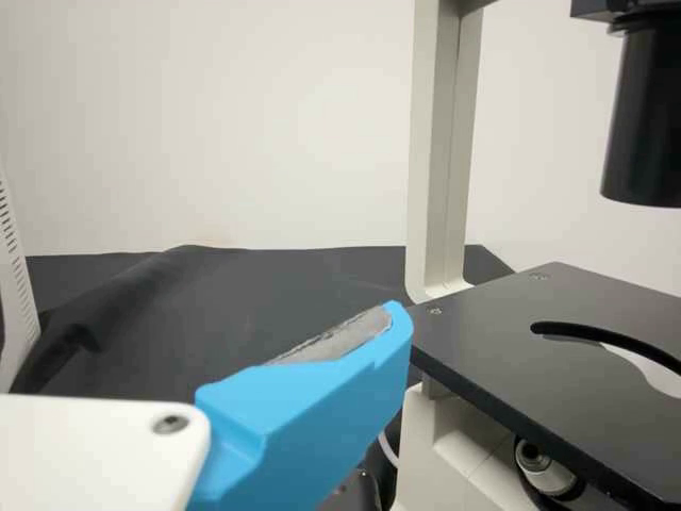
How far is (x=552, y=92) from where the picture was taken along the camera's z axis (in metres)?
1.094

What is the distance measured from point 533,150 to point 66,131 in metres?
1.176

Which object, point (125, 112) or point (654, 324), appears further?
point (125, 112)

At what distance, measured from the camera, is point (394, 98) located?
115.0cm

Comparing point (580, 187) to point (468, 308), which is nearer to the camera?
point (468, 308)

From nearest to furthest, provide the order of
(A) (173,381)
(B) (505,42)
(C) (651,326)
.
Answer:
(C) (651,326)
(A) (173,381)
(B) (505,42)

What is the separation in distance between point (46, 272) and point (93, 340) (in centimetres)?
61.3

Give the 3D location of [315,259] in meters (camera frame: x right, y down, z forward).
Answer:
(-0.063, 0.012, 1.130)

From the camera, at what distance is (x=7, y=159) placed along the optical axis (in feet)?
4.016

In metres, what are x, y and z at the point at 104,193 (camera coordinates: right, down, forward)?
(-0.633, -0.164, 1.253)

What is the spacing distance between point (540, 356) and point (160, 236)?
1.213 metres

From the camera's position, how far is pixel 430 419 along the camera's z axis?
1.043 feet

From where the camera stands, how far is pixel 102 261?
1.233m

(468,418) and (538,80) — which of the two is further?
(538,80)

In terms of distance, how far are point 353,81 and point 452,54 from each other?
0.880 metres

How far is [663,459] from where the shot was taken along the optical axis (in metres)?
0.171

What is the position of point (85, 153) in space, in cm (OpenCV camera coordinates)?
(-66.5, -26.2, 121.9)

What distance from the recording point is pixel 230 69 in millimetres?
1140

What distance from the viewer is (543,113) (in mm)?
1108

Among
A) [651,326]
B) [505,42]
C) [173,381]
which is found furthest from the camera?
[505,42]

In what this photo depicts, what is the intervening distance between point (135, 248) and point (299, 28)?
2.405 feet

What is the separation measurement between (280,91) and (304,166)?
19.2 cm

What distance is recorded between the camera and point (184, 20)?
111.1 cm
